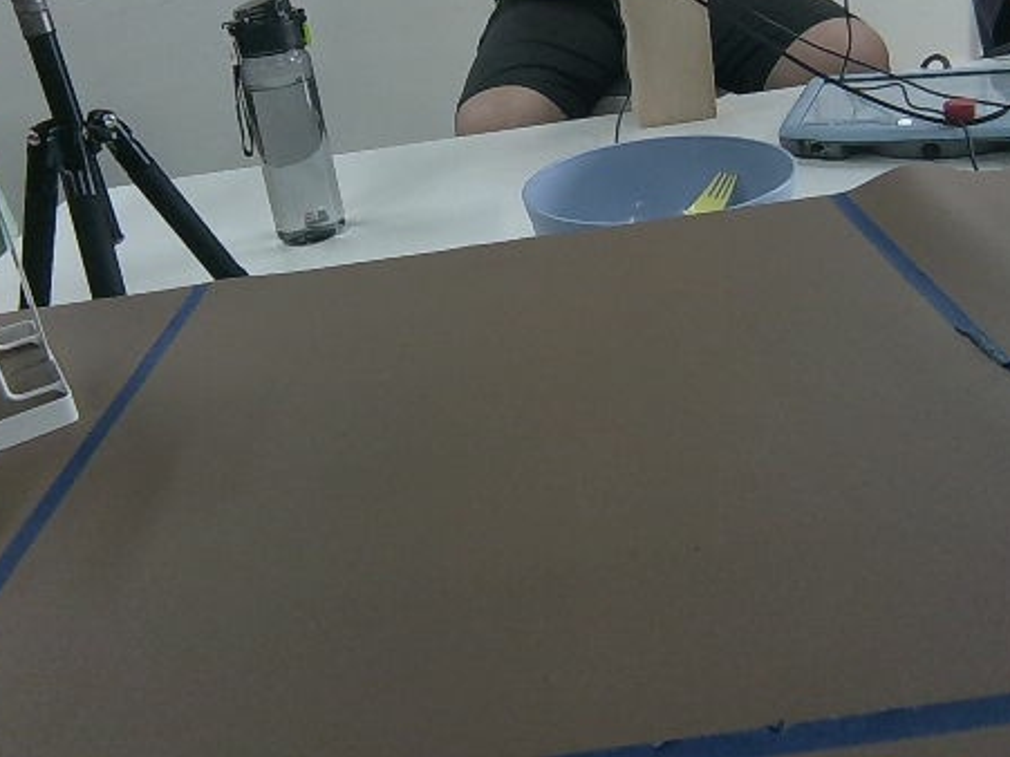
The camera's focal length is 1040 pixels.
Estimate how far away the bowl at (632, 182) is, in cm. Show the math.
Physical size ≈ 19.6 cm
Edge pixels: (522, 198), (790, 158)
Apparent size = √((790 − 522)² + (198 − 158)²) = 271 px
Distance = focal length × physical size / apparent size = 1040 × 19.6 / 271 = 75.2 cm
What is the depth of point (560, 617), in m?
0.330
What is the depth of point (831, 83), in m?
1.174
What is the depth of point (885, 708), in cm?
27.9
